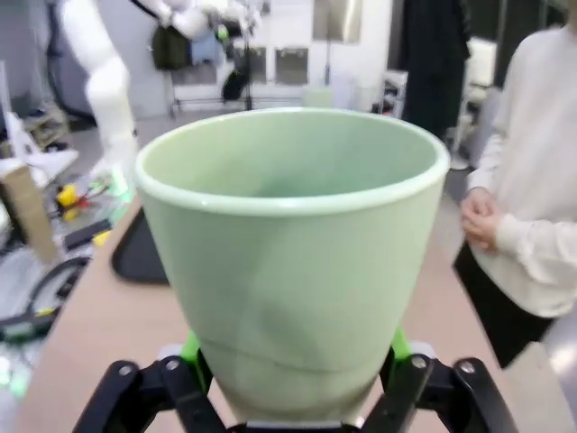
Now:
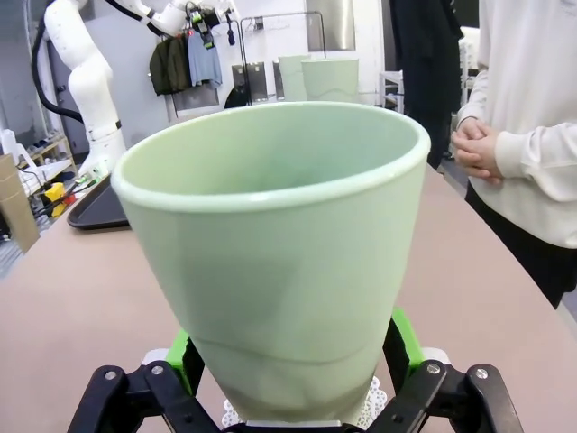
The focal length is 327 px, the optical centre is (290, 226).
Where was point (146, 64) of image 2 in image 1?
[147, 37]
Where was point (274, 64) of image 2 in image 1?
[276, 51]
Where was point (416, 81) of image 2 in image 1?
[419, 93]
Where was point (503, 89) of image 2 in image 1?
[514, 172]
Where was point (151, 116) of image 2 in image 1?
[147, 90]
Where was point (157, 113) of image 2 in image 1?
[154, 85]
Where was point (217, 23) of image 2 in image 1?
[240, 34]
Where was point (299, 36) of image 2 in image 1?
[304, 24]
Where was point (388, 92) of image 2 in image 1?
[387, 93]
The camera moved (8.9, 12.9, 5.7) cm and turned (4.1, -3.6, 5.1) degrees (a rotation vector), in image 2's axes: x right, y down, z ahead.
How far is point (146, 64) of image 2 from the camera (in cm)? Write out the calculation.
In image 1: (147, 37)
Lens distortion: too large to triangulate
Depth ≈ 359.3 cm
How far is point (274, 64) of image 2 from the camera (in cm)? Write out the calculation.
In image 1: (276, 51)
Lens distortion: too large to triangulate
Depth ≈ 385.3 cm
